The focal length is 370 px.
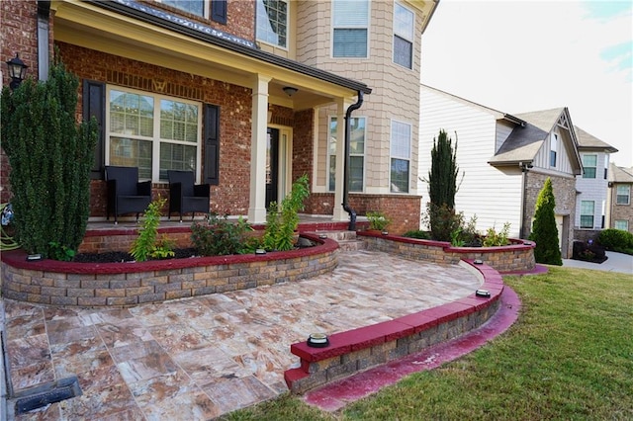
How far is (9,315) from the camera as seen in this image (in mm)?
3186

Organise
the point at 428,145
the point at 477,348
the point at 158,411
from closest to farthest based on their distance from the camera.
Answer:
the point at 158,411
the point at 477,348
the point at 428,145

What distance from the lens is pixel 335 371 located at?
7.95ft

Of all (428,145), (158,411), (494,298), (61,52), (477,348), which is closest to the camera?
(158,411)

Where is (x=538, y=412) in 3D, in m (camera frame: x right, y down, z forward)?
(1.26, 1.15, 2.12)

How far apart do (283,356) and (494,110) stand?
13.8 metres

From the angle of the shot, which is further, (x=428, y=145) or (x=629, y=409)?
(x=428, y=145)

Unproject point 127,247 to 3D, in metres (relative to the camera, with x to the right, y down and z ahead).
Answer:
(-2.44, 0.48, 4.81)

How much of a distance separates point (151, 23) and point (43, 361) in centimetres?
436

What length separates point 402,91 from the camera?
31.0 feet

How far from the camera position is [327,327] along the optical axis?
316cm

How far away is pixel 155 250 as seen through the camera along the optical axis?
14.2ft

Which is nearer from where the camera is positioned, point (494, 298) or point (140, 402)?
point (140, 402)

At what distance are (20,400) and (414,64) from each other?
400 inches

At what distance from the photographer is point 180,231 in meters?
5.29

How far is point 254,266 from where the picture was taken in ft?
14.5

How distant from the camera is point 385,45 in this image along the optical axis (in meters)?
9.00

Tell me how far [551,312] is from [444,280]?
4.39 ft

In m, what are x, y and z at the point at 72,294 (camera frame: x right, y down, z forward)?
(-2.27, 0.78, 3.48)

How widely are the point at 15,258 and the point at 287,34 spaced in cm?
780

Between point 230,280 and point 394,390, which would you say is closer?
point 394,390

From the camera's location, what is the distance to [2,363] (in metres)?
2.36

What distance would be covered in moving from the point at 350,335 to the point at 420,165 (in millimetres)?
13304
